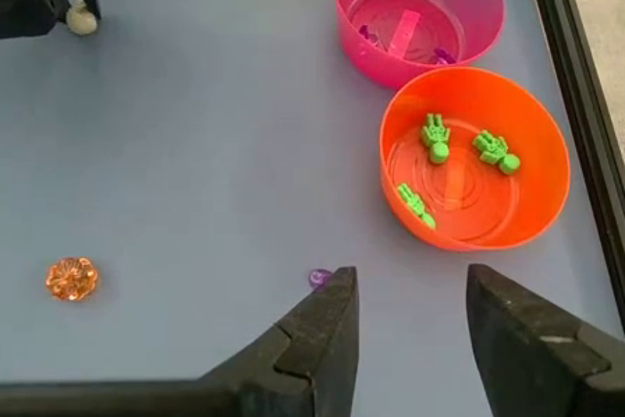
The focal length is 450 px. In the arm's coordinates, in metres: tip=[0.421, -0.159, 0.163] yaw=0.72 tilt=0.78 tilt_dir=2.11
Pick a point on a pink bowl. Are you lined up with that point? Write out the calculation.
Pink bowl: at (419, 14)
Going straight down, the gripper lands at: (334, 358)
Gap right in the picture ≈ 0.055 m
Gap up in the picture ≈ 0.251 m
Picture right, in the arm's axes = (cos(yaw), sin(yaw)) = (cos(0.72), sin(0.72)) = (0.752, 0.659)
Picture up, in the arm's axes = (-sin(yaw), cos(yaw)) = (-0.659, 0.752)
Move = gap right × picture right + gap up × picture up = 0.055 × (0.752, 0.659) + 0.251 × (-0.659, 0.752) = (-0.124, 0.225) m
New position = tip + move = (0.421, -0.159) + (-0.124, 0.225) = (0.297, 0.066) m
Distance to move = √((-0.124)² + 0.225²) = 0.257 m
Lined up (within 0.02 m)? 0.257 ≥ 0.02, so no
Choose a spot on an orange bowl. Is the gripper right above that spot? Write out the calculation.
Orange bowl: at (494, 209)
Going straight down, the gripper lands at: (334, 358)
Gap right in the picture ≈ 0.103 m
Gap up in the picture ≈ 0.096 m
Picture right, in the arm's axes = (cos(yaw), sin(yaw)) = (cos(0.72), sin(0.72)) = (0.752, 0.659)
Picture up, in the arm's axes = (-sin(yaw), cos(yaw)) = (-0.659, 0.752)
Move = gap right × picture right + gap up × picture up = 0.103 × (0.752, 0.659) + 0.096 × (-0.659, 0.752) = (0.014, 0.140) m
New position = tip + move = (0.421, -0.159) + (0.014, 0.140) = (0.435, -0.019) m
Distance to move = √(0.014² + 0.140²) = 0.141 m
Lined up (within 0.02 m)? 0.141 ≥ 0.02, so no
